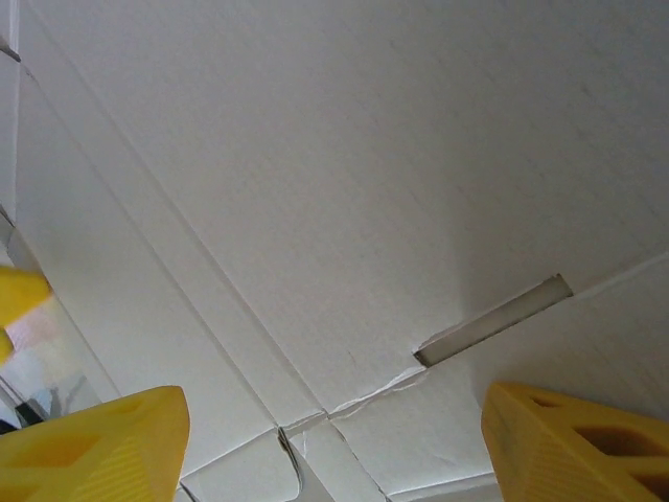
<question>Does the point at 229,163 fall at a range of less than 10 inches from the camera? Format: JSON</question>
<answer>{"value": true}</answer>
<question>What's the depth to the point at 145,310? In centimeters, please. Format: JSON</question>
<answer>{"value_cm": 19}</answer>
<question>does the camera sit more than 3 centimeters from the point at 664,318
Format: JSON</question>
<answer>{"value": true}</answer>
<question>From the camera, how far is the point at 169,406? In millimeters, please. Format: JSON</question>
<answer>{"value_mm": 85}</answer>
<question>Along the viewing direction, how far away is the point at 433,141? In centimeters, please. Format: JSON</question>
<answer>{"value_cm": 8}</answer>
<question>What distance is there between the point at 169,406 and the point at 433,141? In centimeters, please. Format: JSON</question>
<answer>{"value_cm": 8}</answer>
